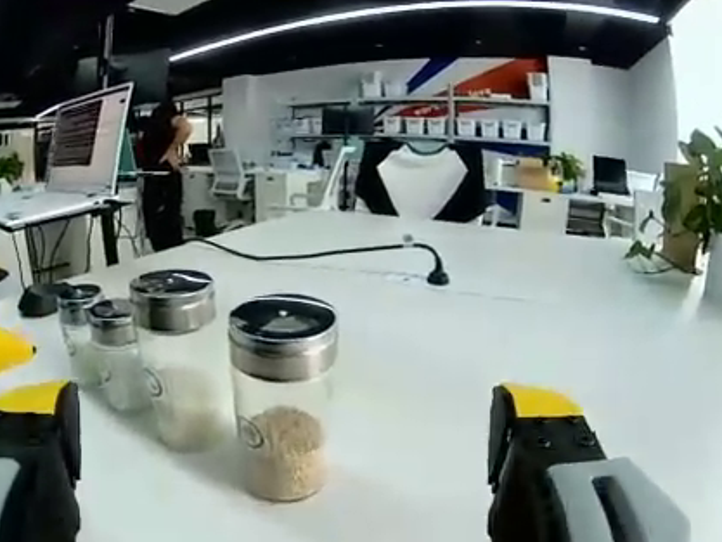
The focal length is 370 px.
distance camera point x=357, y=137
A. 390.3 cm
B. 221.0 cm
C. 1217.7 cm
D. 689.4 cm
A. 390.3 cm
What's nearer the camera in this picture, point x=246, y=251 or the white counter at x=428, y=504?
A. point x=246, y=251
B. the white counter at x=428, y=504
B. the white counter at x=428, y=504
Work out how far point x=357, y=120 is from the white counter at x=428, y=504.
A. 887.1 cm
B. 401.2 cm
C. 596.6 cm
B. 401.2 cm
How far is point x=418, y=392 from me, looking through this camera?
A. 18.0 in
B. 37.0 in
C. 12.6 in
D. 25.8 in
C. 12.6 in
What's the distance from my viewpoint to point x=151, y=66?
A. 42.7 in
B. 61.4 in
B. 61.4 in
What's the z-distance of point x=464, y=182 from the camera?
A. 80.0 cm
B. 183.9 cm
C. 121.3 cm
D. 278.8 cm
C. 121.3 cm
